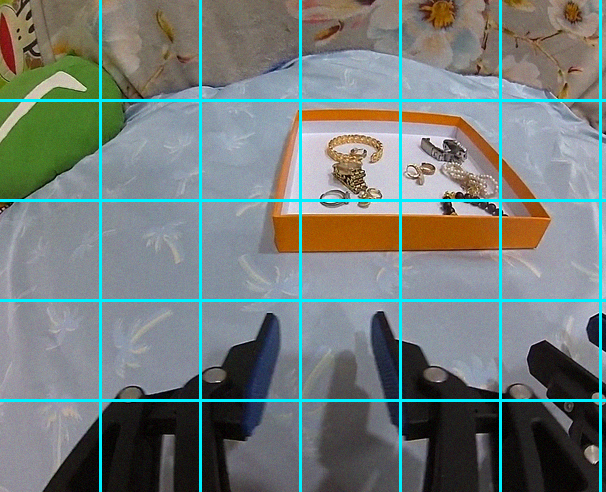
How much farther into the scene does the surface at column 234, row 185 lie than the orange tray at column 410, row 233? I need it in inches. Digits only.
3.3
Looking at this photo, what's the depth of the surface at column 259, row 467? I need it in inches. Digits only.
4.0
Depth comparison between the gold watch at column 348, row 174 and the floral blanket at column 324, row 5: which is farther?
floral blanket
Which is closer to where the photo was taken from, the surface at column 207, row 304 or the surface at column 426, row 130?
surface at column 207, row 304
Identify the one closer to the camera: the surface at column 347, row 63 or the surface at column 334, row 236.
surface at column 334, row 236
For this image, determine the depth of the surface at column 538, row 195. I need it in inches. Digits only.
9.1
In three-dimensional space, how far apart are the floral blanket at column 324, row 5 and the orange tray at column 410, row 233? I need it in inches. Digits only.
16.7
